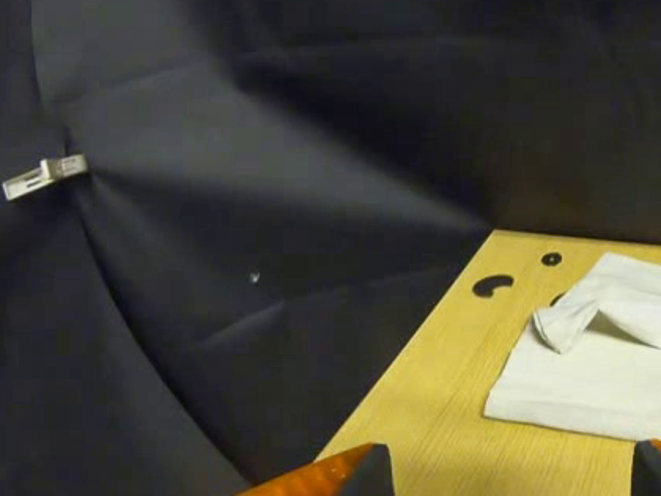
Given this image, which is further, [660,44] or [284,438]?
[284,438]

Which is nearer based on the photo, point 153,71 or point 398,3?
point 398,3

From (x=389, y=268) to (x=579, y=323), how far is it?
33.3 centimetres

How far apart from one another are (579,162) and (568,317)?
0.182 meters

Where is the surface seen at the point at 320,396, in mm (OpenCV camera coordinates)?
(-24, 222, 655)

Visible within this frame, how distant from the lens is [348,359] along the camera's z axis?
671 mm

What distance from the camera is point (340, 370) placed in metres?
0.664

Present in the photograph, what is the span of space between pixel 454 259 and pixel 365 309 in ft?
0.517

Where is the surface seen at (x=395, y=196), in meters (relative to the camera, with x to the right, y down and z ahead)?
(0.078, -0.071, 0.601)

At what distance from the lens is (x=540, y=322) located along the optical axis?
1.351 ft

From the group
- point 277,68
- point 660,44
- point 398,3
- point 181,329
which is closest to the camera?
point 660,44

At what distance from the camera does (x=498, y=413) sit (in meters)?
0.387

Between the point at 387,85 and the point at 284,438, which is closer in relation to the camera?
the point at 387,85

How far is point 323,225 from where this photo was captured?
0.656m

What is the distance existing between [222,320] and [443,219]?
0.361 metres

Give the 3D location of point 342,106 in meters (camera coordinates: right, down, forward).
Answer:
(0.007, -0.174, 0.535)

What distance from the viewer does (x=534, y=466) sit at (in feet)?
1.101

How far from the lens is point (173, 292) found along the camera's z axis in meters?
0.694

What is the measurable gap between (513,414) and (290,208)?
393 millimetres

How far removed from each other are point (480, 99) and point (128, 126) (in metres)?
0.444

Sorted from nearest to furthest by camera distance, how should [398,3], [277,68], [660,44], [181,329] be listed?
[660,44]
[398,3]
[277,68]
[181,329]

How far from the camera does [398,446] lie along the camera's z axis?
1.321ft

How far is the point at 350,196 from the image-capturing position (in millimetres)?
614
